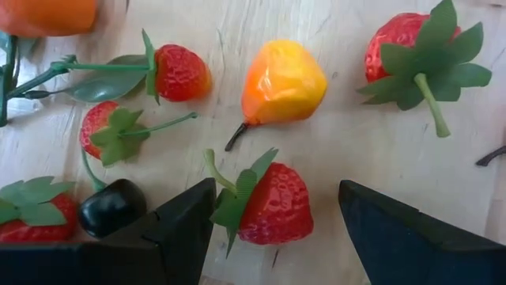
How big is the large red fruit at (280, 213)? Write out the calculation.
Actual size ~ 2.7 cm
Edges: (268, 243), (297, 174)
Size in pixels = sqrt((297 - 268)**2 + (243 - 174)**2) = 75 px
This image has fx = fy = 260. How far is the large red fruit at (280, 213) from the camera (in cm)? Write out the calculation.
Distance = focal length * actual size / size in pixels = 260 * 2.7 / 75 = 9.4 cm
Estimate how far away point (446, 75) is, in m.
0.09
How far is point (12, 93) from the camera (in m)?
0.11
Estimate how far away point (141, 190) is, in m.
0.12
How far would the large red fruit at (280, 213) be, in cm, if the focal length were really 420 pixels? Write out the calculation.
Distance = focal length * actual size / size in pixels = 420 * 2.7 / 75 = 15.1 cm
